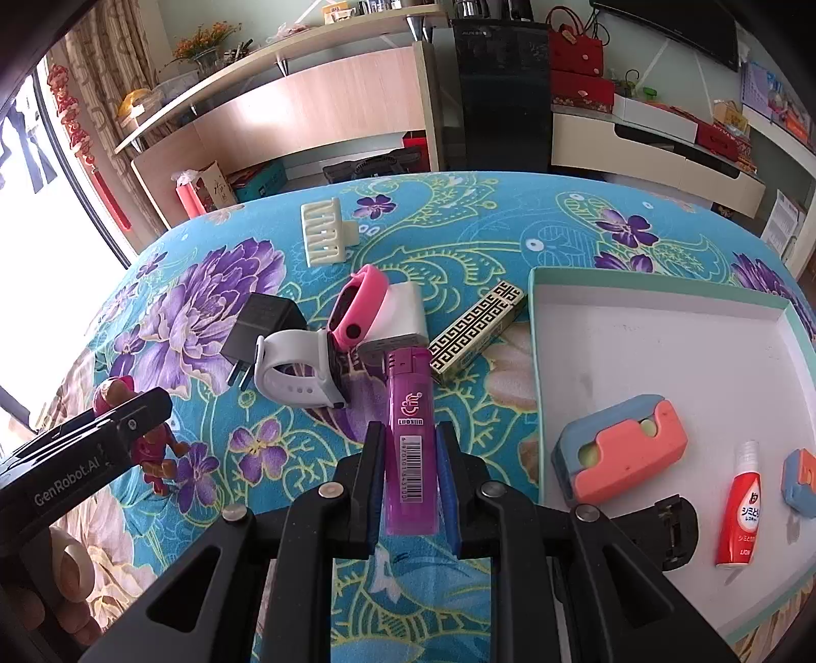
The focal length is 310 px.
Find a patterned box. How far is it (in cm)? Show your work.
Position in the image: (477, 324)
Edge pixels: (461, 315), (488, 344)
Apparent span = √((488 − 461)² + (344 − 315)²) = 40 px
Real span ≈ 2.4 cm
Depth = focal length × real span / apparent span = 310 × 2.4 / 40 = 18.6 cm
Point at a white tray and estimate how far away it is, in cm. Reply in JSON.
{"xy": [663, 327], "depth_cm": 16.3}
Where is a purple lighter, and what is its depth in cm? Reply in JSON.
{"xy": [411, 429], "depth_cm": 11.7}
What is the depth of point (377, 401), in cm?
17.8
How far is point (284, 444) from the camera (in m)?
0.166
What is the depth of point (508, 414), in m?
0.157
